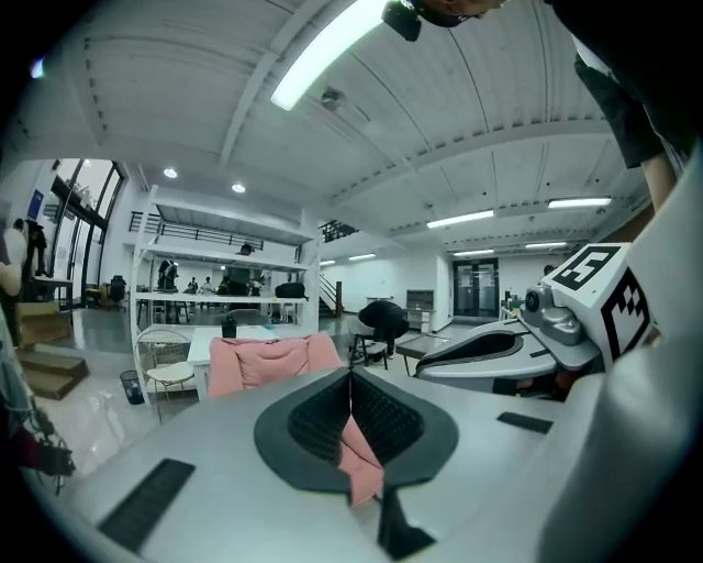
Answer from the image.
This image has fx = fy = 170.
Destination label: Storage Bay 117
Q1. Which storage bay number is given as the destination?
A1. Storage Bay 117

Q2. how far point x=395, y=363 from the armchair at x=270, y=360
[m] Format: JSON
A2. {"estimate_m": 2.48}

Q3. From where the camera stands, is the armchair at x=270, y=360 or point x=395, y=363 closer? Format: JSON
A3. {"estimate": "armchair at x=270, y=360"}

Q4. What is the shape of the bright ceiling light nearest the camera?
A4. Long and narrow, like a strip

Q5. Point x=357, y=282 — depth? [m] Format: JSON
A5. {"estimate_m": 5.75}

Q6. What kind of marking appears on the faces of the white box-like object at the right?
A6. Black-and-white square marker patterns

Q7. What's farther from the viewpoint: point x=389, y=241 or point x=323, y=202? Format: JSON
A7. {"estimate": "point x=389, y=241"}

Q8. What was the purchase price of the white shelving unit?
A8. The price of the shelving unit cannot be determined from the photo.

